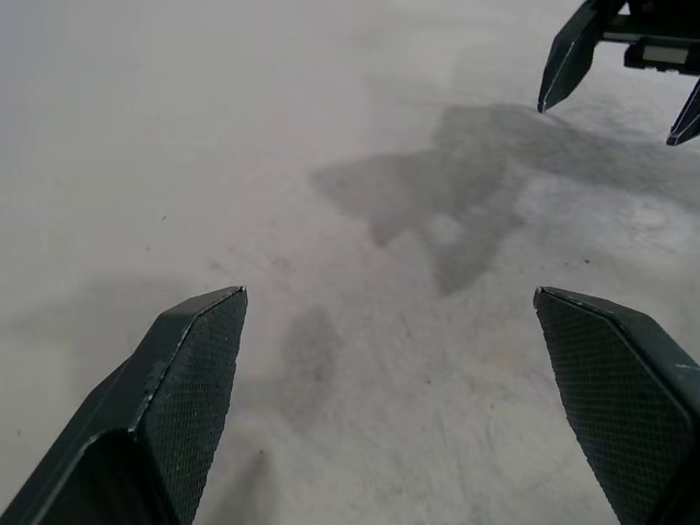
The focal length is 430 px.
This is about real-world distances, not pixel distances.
What's the distance between point (523, 266) and point (591, 252)?
~4.4 centimeters

What's the distance from my viewpoint to point (573, 147)?
Depth: 30.6 centimeters.

Tell me how far into the scene point (508, 268) sits, measured from the camera.
That's 23.4 centimeters.

Tell which is farther away: point (361, 418) or point (523, 266).
Point (523, 266) is further away.

Not the pixel distance, the real one: how far is point (361, 418) from point (573, 147)?
Roughly 24.9 centimeters in a straight line.

How much distance separates the camera from point (591, 252)?
Point (591, 252) sits about 24.3 centimeters away.

